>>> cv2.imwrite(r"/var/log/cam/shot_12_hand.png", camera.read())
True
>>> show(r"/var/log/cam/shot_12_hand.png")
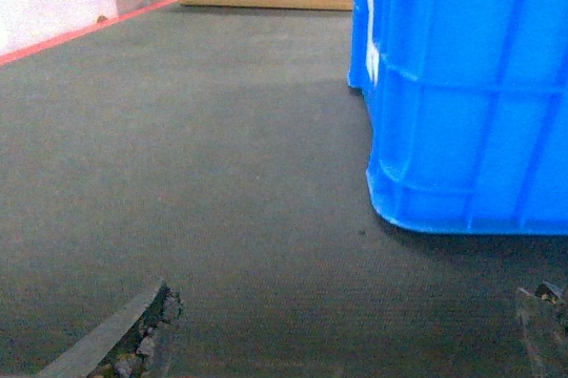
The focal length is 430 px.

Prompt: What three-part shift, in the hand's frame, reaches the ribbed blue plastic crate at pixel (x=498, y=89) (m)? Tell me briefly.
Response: It's 0.07 m to the right, 0.02 m up and 0.12 m forward.

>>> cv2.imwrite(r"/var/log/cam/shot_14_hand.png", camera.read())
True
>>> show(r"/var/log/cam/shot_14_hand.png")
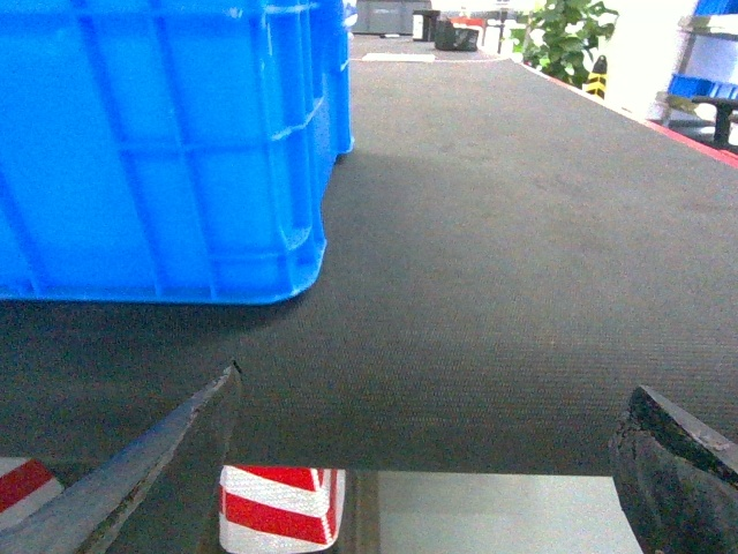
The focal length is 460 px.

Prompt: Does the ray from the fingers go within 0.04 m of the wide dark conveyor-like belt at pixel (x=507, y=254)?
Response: No.

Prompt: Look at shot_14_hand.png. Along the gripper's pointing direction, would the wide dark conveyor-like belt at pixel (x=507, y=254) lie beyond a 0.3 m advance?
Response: No.

